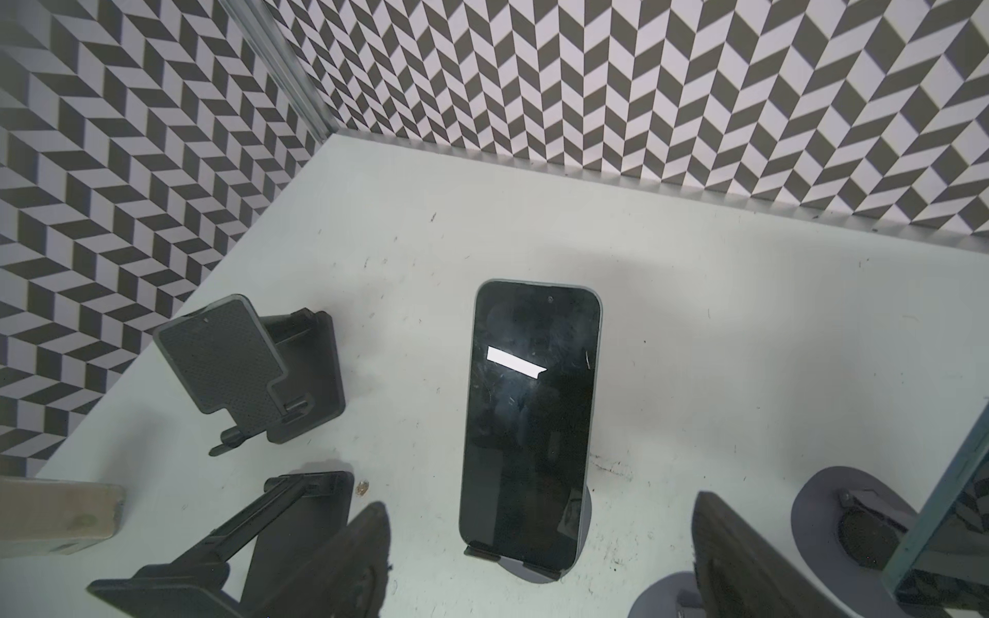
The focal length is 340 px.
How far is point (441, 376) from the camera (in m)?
0.32
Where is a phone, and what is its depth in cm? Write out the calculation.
Position in the image: (529, 423)
Endpoints: (520, 563), (540, 283)
Size in pixels = sqrt((540 - 520)^2 + (563 - 283)^2) = 281 px
Actual size: about 14.4 cm
Depth = focal length * actual size / size in pixels = 340 * 14.4 / 281 = 17.4 cm
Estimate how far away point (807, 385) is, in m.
0.28
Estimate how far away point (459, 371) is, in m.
0.32
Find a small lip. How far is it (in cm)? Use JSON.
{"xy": [484, 552], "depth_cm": 19.6}
